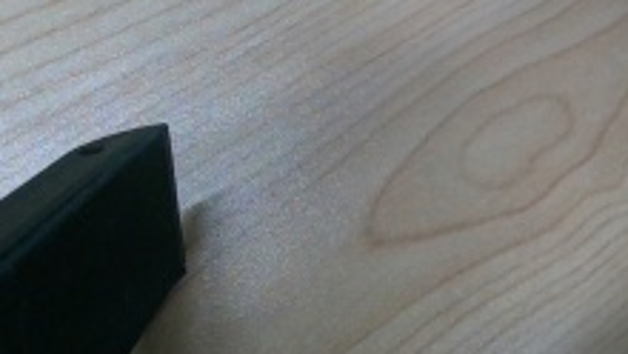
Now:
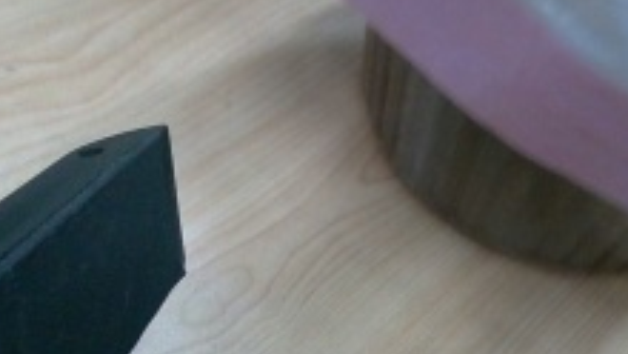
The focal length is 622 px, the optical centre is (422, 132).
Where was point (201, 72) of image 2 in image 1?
out of view
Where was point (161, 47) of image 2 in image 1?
out of view
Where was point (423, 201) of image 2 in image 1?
out of view
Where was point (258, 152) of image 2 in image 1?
out of view
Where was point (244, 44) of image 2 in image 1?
out of view
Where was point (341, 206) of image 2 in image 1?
out of view
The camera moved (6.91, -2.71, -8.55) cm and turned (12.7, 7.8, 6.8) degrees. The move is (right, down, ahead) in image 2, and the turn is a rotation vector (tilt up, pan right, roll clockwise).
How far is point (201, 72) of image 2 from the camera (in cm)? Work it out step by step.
In image 1: out of view, so can't triangulate
Estimated depth ≈ 25.2 cm
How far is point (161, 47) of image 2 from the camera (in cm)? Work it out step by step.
In image 1: out of view, so can't triangulate
Estimated depth ≈ 25.7 cm
